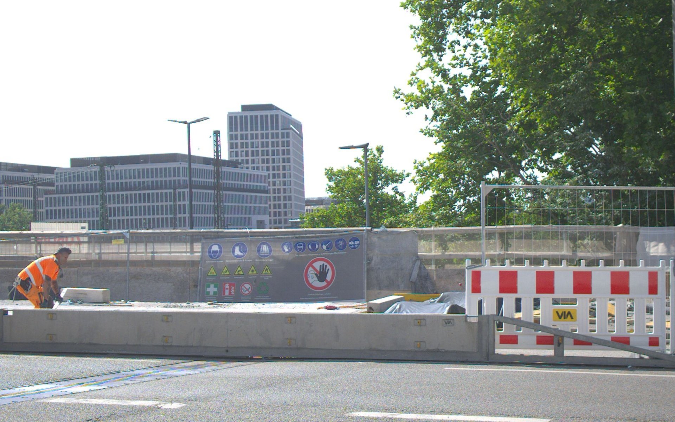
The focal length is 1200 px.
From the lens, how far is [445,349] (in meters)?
13.2

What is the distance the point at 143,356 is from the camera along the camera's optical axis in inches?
553

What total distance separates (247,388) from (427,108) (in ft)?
59.1

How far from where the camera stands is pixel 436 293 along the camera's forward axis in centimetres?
2169

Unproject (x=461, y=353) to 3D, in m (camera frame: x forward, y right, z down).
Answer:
(13.17, 1.38, 1.60)

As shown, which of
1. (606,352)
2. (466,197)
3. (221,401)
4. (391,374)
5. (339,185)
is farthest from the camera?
(339,185)

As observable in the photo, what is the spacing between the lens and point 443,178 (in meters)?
29.5

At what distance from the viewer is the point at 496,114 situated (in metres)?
26.7

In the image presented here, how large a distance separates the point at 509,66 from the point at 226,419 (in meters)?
16.3

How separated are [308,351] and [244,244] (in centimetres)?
1053

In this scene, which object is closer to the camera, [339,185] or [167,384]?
[167,384]

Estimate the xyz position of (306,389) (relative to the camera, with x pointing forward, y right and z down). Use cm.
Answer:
(1098, -26, 165)

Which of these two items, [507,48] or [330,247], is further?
[507,48]

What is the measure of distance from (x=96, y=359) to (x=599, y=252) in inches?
449

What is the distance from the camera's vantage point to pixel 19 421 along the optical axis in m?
9.02

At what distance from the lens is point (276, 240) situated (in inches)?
938

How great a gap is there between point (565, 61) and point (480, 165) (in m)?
3.23

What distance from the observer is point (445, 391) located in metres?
10.6

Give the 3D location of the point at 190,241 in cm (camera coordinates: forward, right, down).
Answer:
(2436, -294, 69)

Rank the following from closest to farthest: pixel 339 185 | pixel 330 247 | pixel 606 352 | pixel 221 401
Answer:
pixel 221 401 → pixel 606 352 → pixel 330 247 → pixel 339 185

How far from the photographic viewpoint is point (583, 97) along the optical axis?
2269 cm

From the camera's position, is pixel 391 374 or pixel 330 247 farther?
pixel 330 247

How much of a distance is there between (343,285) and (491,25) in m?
7.34
